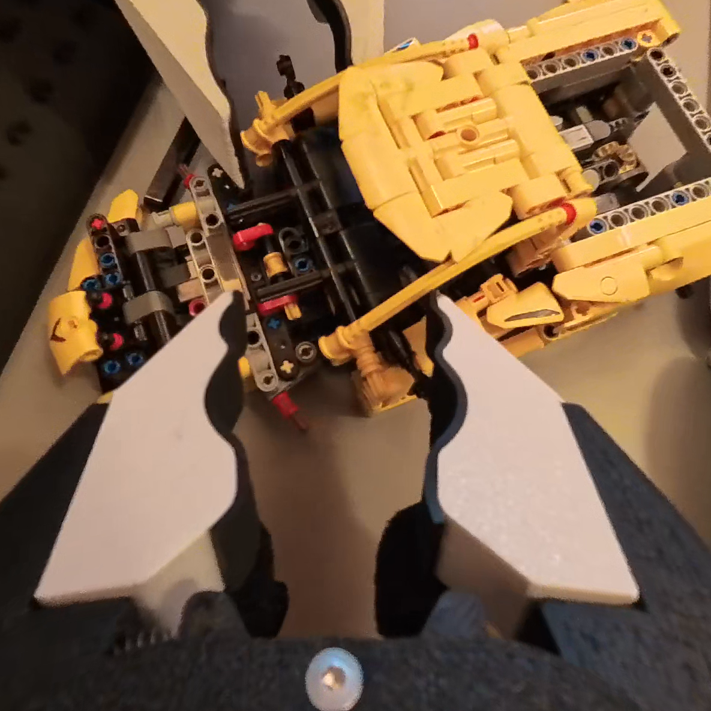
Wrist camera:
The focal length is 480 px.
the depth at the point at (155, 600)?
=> Its depth is about 6.3 centimetres.
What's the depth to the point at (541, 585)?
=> Depth: 6.3 centimetres.
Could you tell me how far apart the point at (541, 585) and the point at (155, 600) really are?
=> 5.0 centimetres or so.
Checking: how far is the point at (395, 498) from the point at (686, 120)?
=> roughly 17.4 centimetres
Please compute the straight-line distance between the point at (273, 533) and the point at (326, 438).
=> Straight line: 3.9 centimetres.
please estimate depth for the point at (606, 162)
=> Maybe 18.2 centimetres.
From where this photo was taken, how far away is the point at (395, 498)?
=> Looks like 18.0 centimetres.
